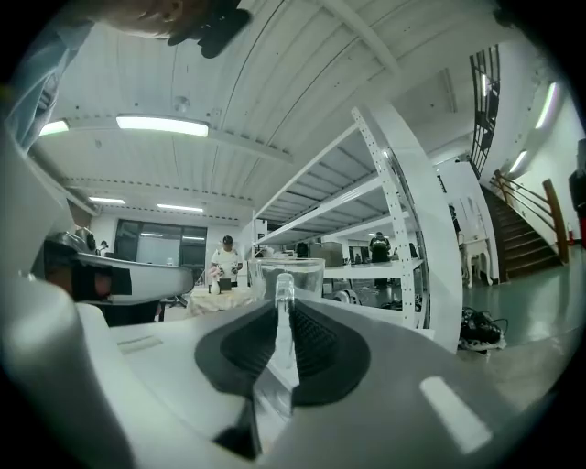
A straight line from the point at 275,126 to the white shelving post near 399,227 would be 191 centimeters long.
Weighing the white shelving post near 399,227 against the point at 251,157 for camera distance, the nearer is the white shelving post near 399,227.
The additional distance from the camera to the point at 214,176, beyond the point at 205,296, is 124 centimeters.
The point at 192,132 is at a depth of 115 centimeters.
Along the camera's viewing axis, the point at 275,126 is 161 centimeters out.
Compared with the point at 406,316, the point at 253,182 is farther from the lens by 247 centimeters.
